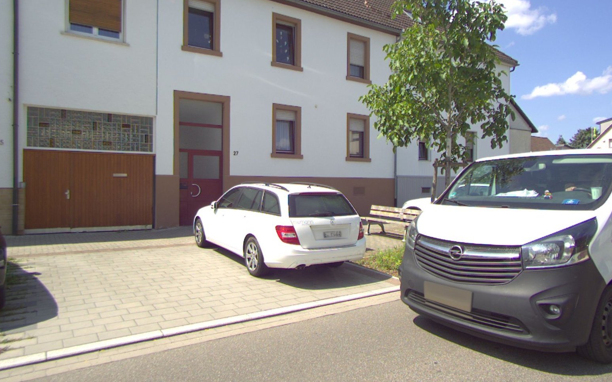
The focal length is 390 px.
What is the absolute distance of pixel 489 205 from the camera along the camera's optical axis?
4531 mm

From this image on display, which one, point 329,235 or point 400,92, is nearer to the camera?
point 329,235

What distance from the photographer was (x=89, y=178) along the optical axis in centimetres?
1027

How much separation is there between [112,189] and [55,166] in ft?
5.01

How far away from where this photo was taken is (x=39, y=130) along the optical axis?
375 inches

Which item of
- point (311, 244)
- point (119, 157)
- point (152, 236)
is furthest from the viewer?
point (119, 157)

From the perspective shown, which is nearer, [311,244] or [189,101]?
[311,244]

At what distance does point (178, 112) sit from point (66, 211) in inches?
162

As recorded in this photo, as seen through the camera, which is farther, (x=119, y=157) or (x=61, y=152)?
(x=119, y=157)

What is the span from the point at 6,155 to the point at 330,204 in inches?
333

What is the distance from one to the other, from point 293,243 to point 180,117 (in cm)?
765

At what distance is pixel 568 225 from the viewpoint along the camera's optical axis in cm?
370

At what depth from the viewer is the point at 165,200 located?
1133cm

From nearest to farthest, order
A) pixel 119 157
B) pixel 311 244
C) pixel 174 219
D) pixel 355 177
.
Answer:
pixel 311 244 < pixel 119 157 < pixel 174 219 < pixel 355 177

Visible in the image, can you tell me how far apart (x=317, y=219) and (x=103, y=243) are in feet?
17.2

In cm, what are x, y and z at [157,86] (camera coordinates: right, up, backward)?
(-437, 298, -1112)

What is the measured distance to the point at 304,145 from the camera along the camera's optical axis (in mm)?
14226

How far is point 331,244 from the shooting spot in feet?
19.4

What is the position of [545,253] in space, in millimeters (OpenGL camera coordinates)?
(2141, -536, -3646)

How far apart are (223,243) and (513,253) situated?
4.77 m

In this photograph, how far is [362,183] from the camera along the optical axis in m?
15.9

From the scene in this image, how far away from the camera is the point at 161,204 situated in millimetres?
11285

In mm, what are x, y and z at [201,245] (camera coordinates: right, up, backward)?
(-2292, -1141, -8399)
